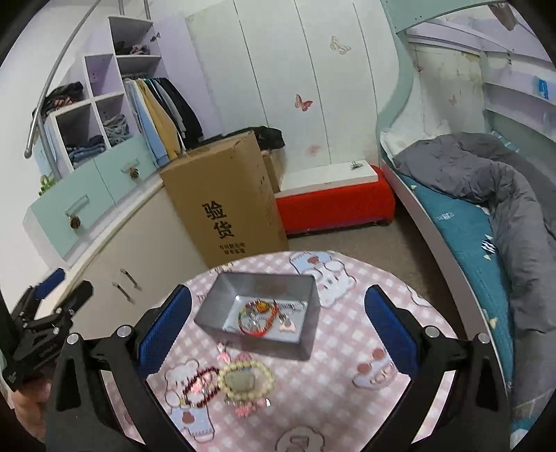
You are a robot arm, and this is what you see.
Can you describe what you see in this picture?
I see a bedroom with a grey tray and some beaded jewellery on a patterned surface in front of my gripper, with a cardboard box, shelves of clothes and a bed behind.
in the picture how much farther away the cardboard box seen at 226,205 is than the surface at 371,395
Measure in centimeters.
Just about 81.9 centimetres.
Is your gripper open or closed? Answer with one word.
Open
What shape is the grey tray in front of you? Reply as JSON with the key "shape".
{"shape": "rectangular"}
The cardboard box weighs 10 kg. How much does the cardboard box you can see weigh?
It weighs 10 kg.
